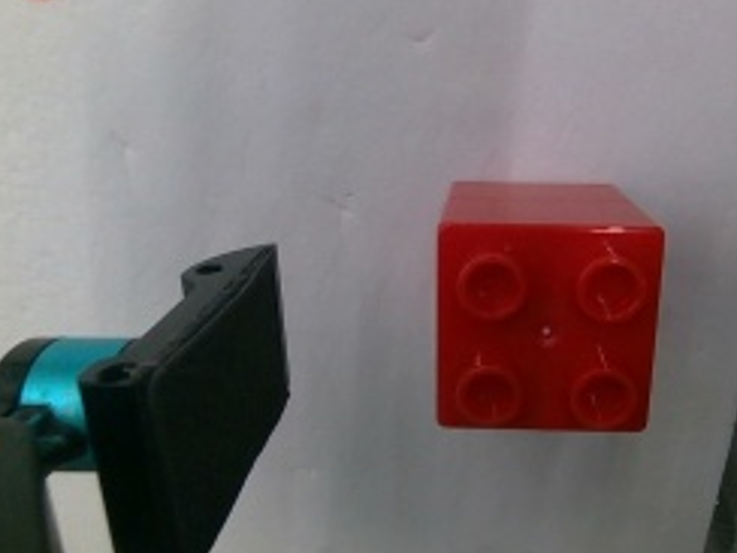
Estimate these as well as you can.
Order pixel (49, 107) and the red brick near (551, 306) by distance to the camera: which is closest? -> The red brick near (551, 306)
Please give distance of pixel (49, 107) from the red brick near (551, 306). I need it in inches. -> Approx. 4.2 in
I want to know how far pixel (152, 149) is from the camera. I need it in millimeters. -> Approx. 139 mm
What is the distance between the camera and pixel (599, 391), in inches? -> Approx. 3.8 in
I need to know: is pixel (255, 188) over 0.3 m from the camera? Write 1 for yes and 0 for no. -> 0
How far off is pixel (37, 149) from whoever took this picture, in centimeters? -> Approx. 14.3 cm
